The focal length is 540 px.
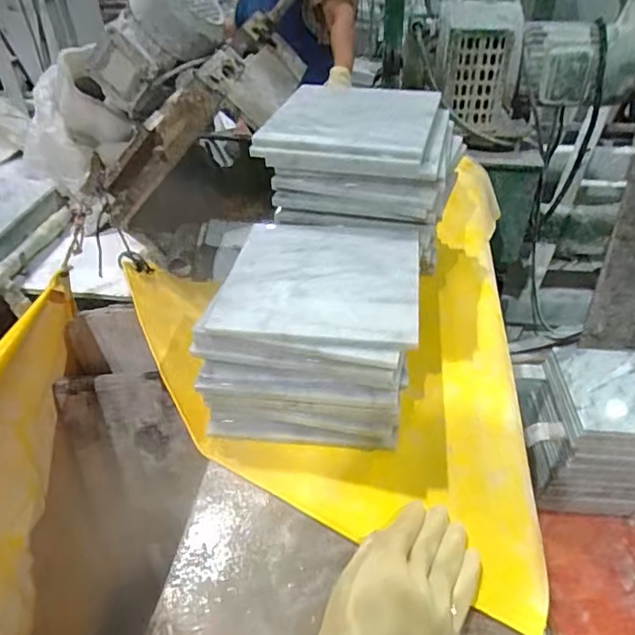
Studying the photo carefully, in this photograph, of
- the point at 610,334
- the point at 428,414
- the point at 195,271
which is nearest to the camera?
the point at 428,414

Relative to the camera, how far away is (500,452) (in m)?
0.547

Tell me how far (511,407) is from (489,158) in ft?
2.494

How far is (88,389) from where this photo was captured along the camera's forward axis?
2.932 feet

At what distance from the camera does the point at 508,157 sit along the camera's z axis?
117.9cm

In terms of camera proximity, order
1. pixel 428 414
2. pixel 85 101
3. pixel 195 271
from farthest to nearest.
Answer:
pixel 85 101
pixel 195 271
pixel 428 414

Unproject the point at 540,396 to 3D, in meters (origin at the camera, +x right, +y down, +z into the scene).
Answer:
(0.464, 0.164, 1.115)

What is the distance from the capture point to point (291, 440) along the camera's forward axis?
55.7 centimetres

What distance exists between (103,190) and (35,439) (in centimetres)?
39.7

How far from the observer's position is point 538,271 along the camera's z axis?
1797 mm

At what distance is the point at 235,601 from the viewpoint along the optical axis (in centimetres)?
43.9

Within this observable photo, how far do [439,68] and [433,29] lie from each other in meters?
0.127

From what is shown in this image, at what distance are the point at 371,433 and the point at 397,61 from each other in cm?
95.2

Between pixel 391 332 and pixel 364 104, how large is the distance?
1.194 ft

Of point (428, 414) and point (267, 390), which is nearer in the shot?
point (267, 390)

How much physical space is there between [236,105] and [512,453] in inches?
22.66

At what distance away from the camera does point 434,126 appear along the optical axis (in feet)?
2.194

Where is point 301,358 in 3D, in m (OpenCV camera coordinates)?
(-0.016, 0.039, 0.509)

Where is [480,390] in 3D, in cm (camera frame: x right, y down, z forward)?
(18.6, 8.3, 61.1)

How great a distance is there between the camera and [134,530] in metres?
1.041

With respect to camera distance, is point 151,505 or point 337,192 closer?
point 337,192

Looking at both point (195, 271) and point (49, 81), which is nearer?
point (195, 271)

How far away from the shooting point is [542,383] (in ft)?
3.626
